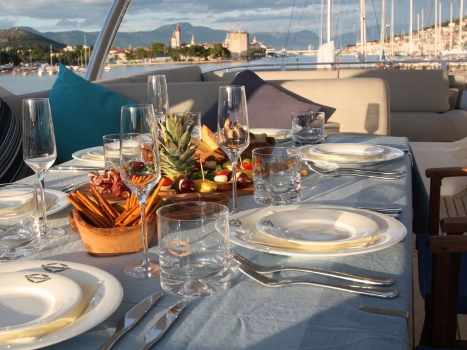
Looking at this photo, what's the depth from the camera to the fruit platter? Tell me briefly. Roughly 5.2 feet from the viewpoint.
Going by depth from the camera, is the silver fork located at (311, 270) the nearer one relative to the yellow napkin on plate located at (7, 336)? no
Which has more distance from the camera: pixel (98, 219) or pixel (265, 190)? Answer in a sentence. I think pixel (265, 190).
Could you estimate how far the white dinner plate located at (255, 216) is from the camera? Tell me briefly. Close to 4.3 feet.
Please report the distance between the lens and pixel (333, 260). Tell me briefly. Somewhere near 3.8 feet.
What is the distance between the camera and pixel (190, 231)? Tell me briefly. 3.5 feet from the camera.
